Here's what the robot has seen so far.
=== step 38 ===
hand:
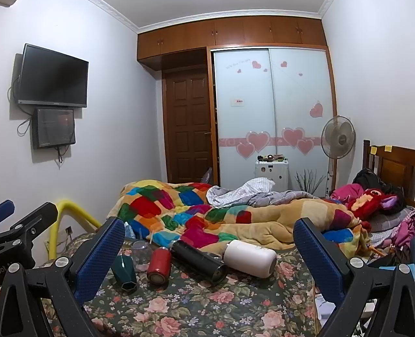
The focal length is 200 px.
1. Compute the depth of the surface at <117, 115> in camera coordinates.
6.8 feet
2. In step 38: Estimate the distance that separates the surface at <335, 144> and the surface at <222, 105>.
4.4 feet
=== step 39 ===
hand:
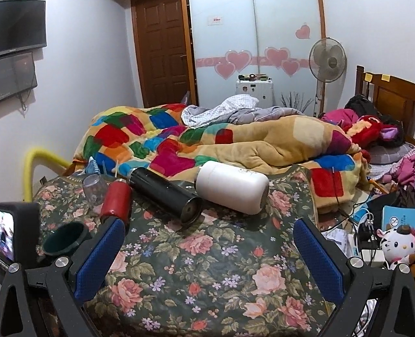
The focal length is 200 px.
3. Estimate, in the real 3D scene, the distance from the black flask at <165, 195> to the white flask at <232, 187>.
0.4 feet
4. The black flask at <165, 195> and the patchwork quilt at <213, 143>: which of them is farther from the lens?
The patchwork quilt
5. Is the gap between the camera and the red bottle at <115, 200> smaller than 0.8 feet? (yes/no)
No
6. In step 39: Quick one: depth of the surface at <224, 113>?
3.2 feet
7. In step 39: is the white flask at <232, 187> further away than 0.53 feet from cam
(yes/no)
Yes
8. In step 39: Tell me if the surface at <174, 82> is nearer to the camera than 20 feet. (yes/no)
Yes
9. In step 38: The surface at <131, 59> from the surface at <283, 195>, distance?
8.0 feet
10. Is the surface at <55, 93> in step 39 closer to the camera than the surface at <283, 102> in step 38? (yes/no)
Yes
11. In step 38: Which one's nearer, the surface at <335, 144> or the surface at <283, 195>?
The surface at <283, 195>
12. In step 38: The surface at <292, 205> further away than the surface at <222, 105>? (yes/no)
No
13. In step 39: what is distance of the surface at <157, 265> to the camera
1.0 feet
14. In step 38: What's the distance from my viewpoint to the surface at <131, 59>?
7.3 feet
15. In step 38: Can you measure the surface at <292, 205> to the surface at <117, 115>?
6.6 feet
